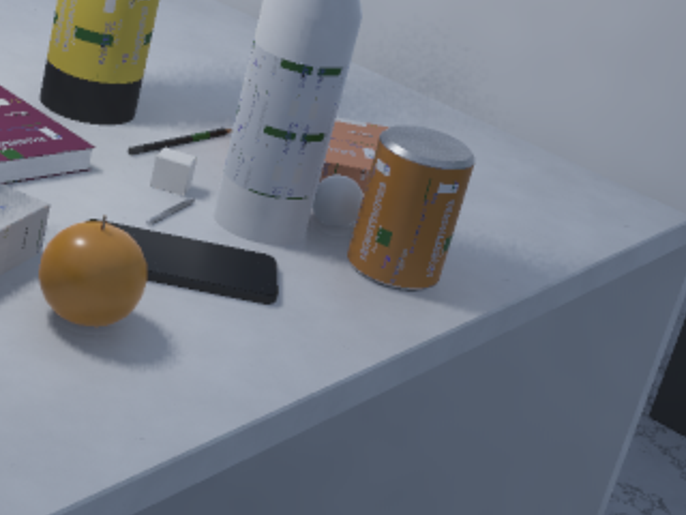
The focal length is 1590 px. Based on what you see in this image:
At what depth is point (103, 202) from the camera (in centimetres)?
123.3

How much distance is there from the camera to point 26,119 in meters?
1.292

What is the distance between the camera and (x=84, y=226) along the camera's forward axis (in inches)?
40.74

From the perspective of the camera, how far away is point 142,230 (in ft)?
3.890

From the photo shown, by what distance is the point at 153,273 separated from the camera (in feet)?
3.704

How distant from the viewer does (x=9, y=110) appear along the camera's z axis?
1299 mm

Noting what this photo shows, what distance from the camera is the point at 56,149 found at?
125.1cm

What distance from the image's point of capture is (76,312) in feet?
3.352

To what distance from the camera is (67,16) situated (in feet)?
4.405
